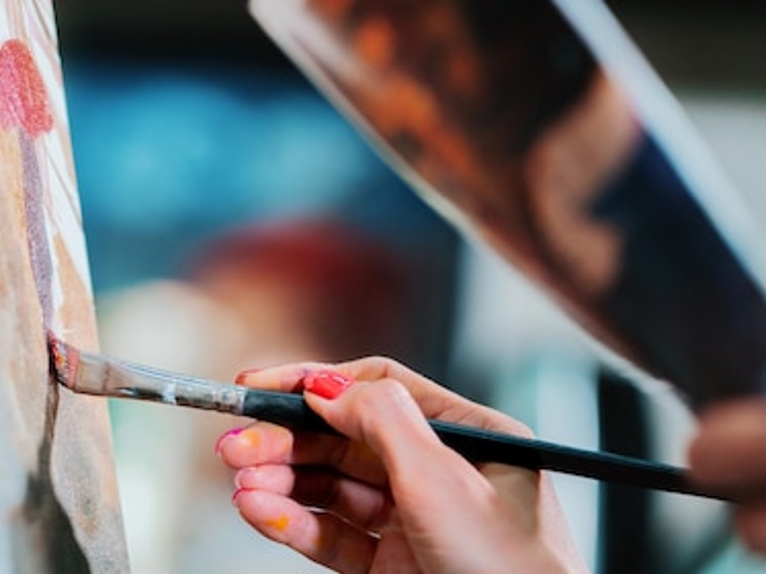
How far back from the lens is the paintbrush?
[A] 10.8 in
[B] 5.0 in
[C] 23.3 in
[D] 2.3 in

[C]

Range to the surface at (549, 552)?
[A] 50.2 in
[B] 22.9 in

[B]

How far would I have to move to get from the surface at (29, 558) to the paintbrush at (306, 419) in a straight line?
[A] 4.3 in
[B] 9.4 in

[A]

What's the distance from my viewpoint to the surface at (29, 558)?
[A] 14.5 in
[B] 21.6 in

[B]

Depth to the surface at (269, 484), please.
[A] 12.7 in
[B] 6.6 in
[C] 24.6 in
[D] 3.4 in

[C]

